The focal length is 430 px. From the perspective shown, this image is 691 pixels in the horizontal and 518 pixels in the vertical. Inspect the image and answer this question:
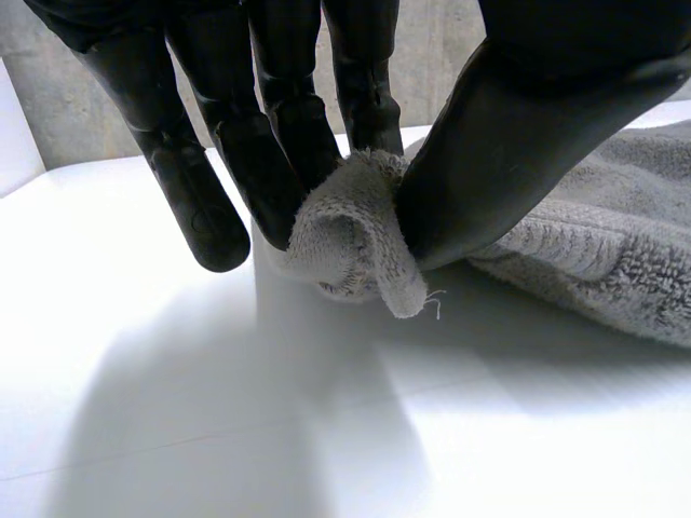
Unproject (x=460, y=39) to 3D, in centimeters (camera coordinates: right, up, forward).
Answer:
(17.0, 33.3, 62.8)

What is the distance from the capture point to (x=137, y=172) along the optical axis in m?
0.523

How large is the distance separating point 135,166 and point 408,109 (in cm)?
40.2

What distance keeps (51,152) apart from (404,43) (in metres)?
0.513

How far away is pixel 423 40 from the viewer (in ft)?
2.023

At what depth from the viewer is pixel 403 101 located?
64.9cm

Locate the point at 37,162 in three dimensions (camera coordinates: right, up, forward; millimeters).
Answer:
(-401, 130, 544)

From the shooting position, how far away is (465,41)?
0.632m

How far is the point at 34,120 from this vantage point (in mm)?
545

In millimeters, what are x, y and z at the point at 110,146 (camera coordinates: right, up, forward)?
(-326, 161, 582)

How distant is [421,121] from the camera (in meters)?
0.667

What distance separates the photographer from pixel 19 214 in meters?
0.406

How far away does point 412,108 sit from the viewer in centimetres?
65.6

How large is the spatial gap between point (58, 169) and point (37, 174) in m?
0.025

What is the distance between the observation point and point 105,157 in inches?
22.99
